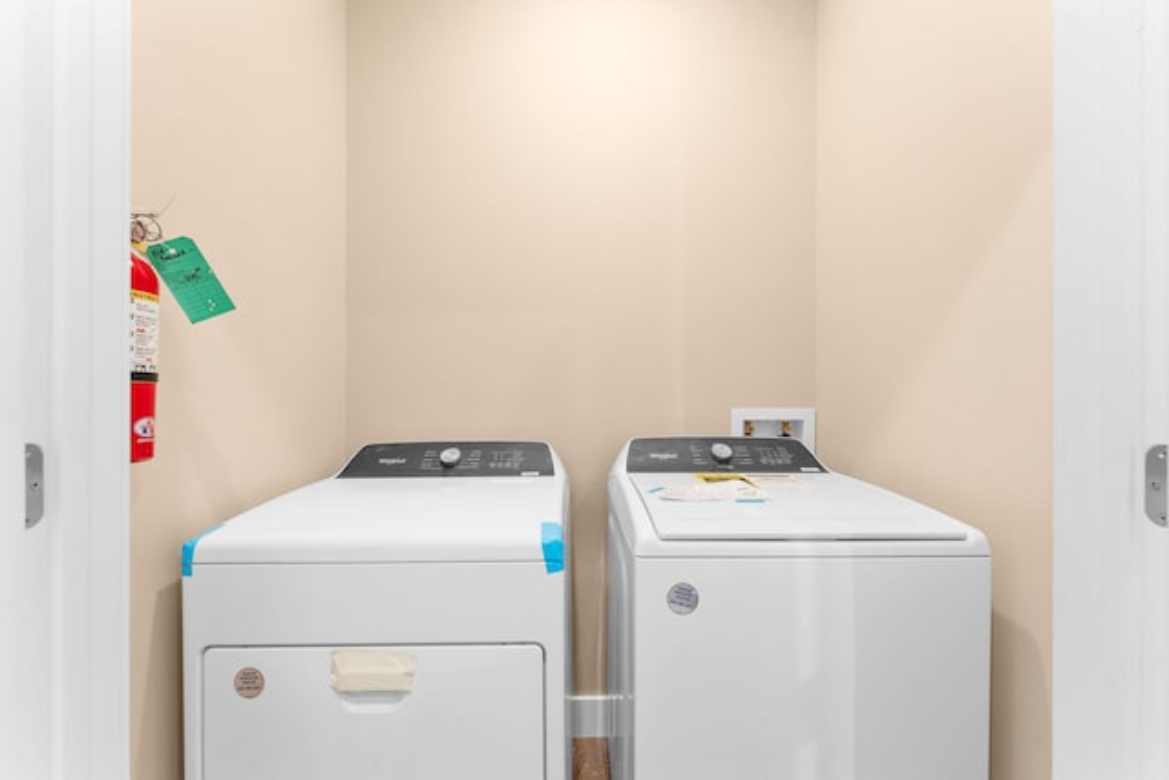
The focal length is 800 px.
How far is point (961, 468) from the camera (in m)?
1.649
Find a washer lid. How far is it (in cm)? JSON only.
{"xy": [786, 510], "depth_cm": 158.3}
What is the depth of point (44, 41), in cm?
96.5
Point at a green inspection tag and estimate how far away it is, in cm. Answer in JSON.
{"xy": [189, 278], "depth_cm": 137.7}
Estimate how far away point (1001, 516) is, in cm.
151.4
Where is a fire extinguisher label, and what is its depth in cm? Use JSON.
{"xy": [143, 333], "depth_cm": 125.1}
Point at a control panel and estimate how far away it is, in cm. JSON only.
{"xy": [452, 459], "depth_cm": 215.4}
